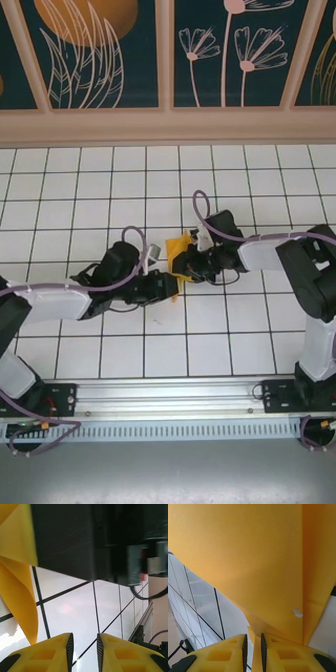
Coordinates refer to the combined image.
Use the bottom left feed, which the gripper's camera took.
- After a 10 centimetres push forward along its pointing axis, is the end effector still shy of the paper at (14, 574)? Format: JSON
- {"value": false}
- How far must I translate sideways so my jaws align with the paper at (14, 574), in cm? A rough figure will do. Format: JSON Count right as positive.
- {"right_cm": -6}
